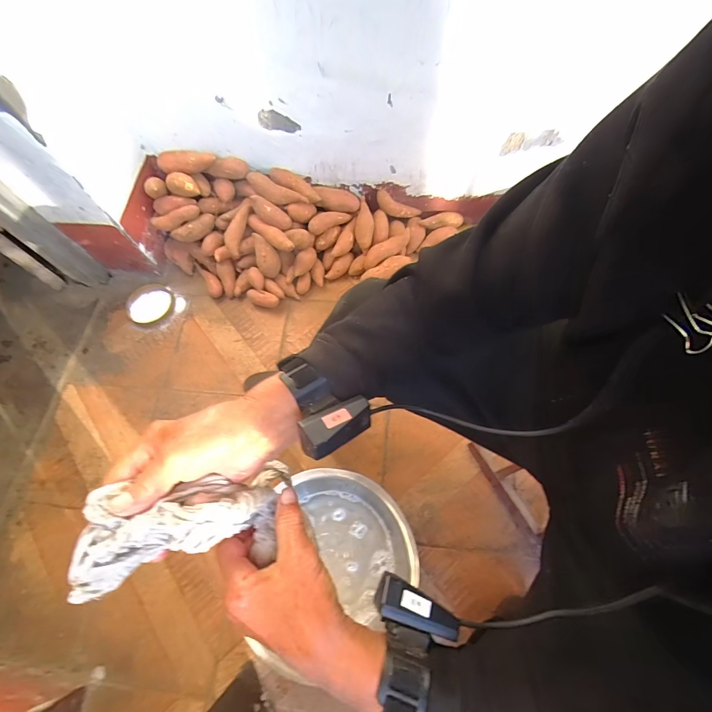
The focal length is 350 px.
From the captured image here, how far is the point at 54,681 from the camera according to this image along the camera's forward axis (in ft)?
2.282

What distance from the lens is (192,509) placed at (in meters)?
0.282

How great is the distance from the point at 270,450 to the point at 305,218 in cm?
83.9

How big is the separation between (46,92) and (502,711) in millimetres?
1306

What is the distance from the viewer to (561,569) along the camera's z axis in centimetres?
38.4

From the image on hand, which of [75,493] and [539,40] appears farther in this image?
[75,493]

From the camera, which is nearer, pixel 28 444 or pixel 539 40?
pixel 539 40

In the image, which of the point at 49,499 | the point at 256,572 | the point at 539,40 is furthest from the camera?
the point at 49,499

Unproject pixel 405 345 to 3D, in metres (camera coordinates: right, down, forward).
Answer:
(0.050, -0.011, 0.353)

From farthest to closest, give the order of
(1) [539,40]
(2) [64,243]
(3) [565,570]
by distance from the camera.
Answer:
(2) [64,243]
(1) [539,40]
(3) [565,570]

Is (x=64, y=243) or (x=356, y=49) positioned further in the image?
(x=64, y=243)

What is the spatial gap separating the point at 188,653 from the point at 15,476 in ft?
2.002

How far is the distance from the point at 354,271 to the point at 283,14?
1.838ft

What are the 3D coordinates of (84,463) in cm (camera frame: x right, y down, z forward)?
(-68.2, 26.8, 87.6)

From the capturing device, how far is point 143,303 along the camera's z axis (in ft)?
3.371

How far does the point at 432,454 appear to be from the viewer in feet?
2.758

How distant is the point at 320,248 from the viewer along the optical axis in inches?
41.05

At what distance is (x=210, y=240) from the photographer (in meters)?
0.998

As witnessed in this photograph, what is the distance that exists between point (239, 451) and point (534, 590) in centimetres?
37.3

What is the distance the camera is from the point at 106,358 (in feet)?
3.235

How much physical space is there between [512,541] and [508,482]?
0.400 ft

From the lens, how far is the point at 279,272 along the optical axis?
1040 mm

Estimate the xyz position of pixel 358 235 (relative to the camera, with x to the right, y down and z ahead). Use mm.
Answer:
(9, -343, 1000)
